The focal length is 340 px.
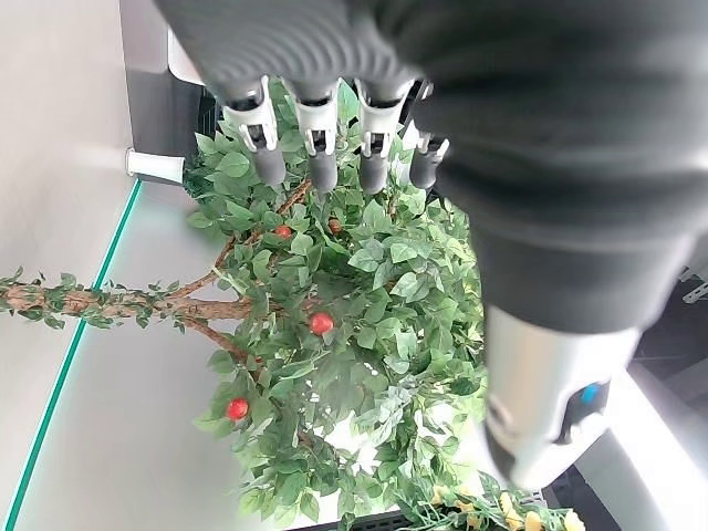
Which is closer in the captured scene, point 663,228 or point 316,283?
point 663,228

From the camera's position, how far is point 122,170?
51.04 inches

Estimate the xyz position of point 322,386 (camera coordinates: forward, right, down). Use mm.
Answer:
(591, -68, 174)

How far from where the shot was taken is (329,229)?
78.6 centimetres

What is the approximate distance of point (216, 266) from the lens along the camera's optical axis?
2.330ft

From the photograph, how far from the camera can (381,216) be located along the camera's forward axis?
0.623m

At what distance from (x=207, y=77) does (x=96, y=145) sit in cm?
131.6

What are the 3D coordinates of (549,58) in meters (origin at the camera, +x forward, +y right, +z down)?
(0.063, 0.034, -0.041)

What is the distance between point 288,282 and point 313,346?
0.140 metres

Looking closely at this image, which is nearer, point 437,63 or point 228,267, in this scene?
point 437,63

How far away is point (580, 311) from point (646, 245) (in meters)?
0.020

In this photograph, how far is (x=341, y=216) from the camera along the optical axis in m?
0.796

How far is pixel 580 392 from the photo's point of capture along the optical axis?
0.100 meters

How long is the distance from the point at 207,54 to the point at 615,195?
0.098m

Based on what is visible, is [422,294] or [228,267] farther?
[228,267]

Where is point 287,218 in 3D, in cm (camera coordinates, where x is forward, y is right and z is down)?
(68.0, -14.8, -13.3)

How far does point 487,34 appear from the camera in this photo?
0.221 ft

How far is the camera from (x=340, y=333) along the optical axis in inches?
22.00

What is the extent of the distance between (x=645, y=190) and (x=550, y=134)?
2.3 cm

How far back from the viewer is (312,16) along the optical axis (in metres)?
0.083

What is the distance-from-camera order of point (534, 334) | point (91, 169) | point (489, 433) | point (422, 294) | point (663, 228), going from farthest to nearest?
point (91, 169) > point (422, 294) > point (489, 433) > point (534, 334) > point (663, 228)

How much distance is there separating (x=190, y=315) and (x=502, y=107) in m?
0.701

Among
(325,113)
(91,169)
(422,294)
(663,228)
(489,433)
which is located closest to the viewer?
(663,228)
